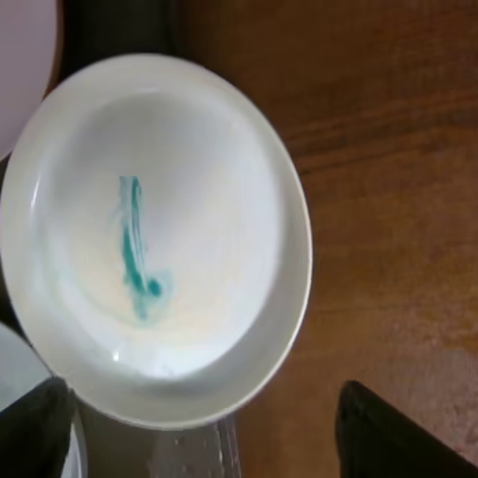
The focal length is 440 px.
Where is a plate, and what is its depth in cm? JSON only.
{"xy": [155, 240], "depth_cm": 23.6}
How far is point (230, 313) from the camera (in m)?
0.224
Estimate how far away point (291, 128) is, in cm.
22.6
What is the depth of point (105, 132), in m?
0.238
